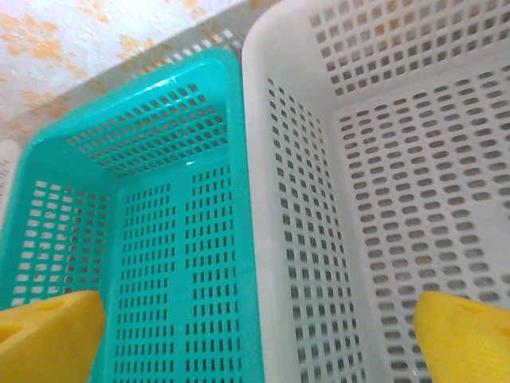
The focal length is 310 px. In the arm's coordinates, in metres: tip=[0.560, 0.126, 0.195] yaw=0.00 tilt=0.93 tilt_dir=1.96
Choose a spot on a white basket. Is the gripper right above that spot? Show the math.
White basket: pixel (378, 107)
Where the gripper would land: (354, 310)
Gap right in the image ≈ 0.035 m
Gap up in the image ≈ 0.167 m
Image right, in the arm's axes = (cos(yaw), sin(yaw)) = (cos(0.00), sin(0.00)) = (1.000, 0.000)
Image up, in the arm's axes = (-sin(yaw), cos(yaw)) = (0.000, 1.000)
Move = gap right × image right + gap up × image up = 0.035 × (1.000, 0.000) + 0.167 × (0.000, 1.000) = (0.035, 0.167) m
Goal = tip + move = (0.560, 0.126) + (0.035, 0.167) = (0.595, 0.293) m
Length of the move = √(0.035² + 0.167²) = 0.171 m
Lined up (within 0.02 m)? 0.171 ≥ 0.02, so no
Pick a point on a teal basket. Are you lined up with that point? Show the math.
Teal basket: pixel (130, 201)
Where the gripper would land: (354, 310)
Gap right in the image ≈ -0.255 m
Gap up in the image ≈ 0.123 m
Image right, in the arm's axes = (cos(yaw), sin(yaw)) = (cos(0.00), sin(0.00)) = (1.000, 0.000)
Image up, in the arm's axes = (-sin(yaw), cos(yaw)) = (0.000, 1.000)
Move = gap right × image right + gap up × image up = -0.255 × (1.000, 0.000) + 0.123 × (0.000, 1.000) = (-0.255, 0.123) m
Goal = tip + move = (0.560, 0.126) + (-0.255, 0.123) = (0.305, 0.249) m
Length of the move = √((-0.255)² + 0.123²) = 0.283 m
Lined up (within 0.02 m)? 0.283 ≥ 0.02, so no
